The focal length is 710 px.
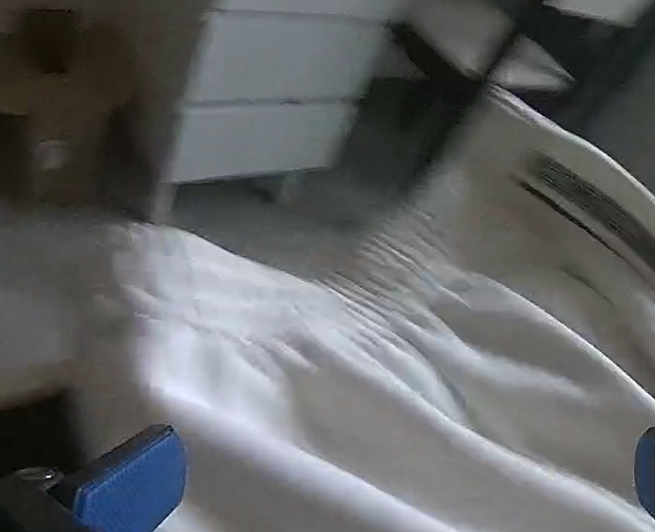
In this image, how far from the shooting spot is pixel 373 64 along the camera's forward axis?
4.265 feet

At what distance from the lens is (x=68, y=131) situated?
1.196m

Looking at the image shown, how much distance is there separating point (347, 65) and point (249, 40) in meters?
0.224

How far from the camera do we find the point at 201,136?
1224 millimetres

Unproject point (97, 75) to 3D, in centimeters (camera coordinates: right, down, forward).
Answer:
(-45.0, -36.2, 127.8)

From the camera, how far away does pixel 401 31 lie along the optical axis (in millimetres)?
1348

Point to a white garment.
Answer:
(405,390)

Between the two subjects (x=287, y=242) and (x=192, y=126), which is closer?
(x=192, y=126)

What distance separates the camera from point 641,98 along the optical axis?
1.800m

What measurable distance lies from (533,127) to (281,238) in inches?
39.85

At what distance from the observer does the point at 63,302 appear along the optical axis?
115.1 cm

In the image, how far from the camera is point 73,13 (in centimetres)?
135.2

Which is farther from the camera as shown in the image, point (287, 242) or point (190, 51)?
point (287, 242)

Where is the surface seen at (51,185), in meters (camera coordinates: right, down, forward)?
(-0.522, -0.148, 1.250)

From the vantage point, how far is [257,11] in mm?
1072

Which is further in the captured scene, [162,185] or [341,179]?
[341,179]

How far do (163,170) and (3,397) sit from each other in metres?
1.060

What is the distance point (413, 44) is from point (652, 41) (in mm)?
850
